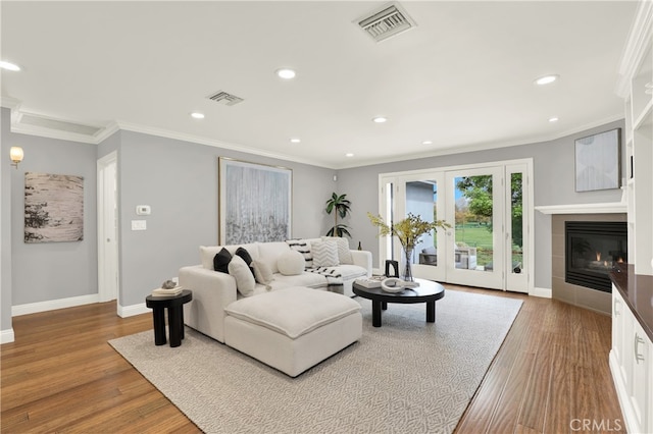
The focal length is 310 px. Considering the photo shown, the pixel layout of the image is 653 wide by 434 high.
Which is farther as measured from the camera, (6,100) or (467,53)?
(6,100)

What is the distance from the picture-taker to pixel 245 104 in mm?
3266

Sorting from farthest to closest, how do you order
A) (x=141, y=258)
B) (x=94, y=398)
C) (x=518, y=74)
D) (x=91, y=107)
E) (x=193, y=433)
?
1. (x=141, y=258)
2. (x=91, y=107)
3. (x=518, y=74)
4. (x=94, y=398)
5. (x=193, y=433)

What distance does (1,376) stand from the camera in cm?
243

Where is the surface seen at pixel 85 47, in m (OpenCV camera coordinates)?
(-1.70, -1.19, 2.15)

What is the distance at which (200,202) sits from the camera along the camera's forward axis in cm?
464

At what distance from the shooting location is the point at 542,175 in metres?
4.70

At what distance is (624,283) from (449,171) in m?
3.94

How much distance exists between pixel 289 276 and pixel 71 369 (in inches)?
87.6

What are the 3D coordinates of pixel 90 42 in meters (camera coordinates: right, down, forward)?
(-1.61, -1.19, 2.08)

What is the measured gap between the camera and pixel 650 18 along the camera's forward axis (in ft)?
5.76

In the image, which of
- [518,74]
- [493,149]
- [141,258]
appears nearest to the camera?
[518,74]

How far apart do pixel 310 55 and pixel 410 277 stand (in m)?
2.63

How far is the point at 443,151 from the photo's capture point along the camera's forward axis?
5582 millimetres

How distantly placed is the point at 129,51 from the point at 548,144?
17.6ft

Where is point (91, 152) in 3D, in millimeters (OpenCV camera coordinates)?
(-3488, -961, 4535)

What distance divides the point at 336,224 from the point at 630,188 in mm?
5091

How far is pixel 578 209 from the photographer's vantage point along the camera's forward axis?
4.04m

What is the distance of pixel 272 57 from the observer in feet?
7.52

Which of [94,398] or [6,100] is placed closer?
[94,398]

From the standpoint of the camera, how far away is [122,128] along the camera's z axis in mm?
3855

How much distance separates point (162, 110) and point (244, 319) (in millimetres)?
2496
